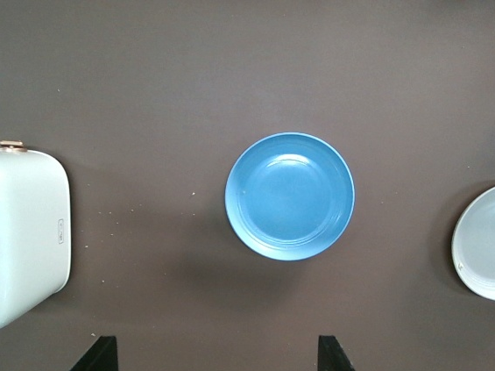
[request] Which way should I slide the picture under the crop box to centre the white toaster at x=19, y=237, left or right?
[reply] right
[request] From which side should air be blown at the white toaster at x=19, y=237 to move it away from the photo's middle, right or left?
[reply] right
